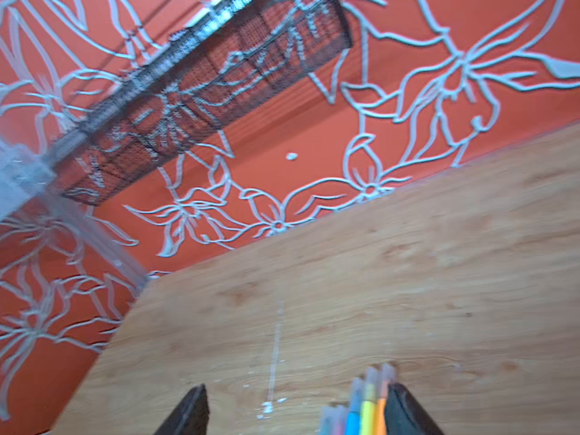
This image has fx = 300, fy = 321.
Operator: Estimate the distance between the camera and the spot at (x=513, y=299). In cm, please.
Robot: 31.3 cm.
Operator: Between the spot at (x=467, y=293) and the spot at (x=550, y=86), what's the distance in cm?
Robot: 35.3 cm.
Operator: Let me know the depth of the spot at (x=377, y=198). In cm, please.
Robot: 58.0 cm.
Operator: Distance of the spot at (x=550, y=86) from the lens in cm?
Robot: 46.0 cm.
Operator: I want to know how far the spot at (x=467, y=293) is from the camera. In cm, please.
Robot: 34.6 cm.
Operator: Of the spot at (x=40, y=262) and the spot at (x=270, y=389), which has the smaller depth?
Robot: The spot at (x=270, y=389).
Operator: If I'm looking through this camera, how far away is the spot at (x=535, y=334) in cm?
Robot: 28.1 cm.
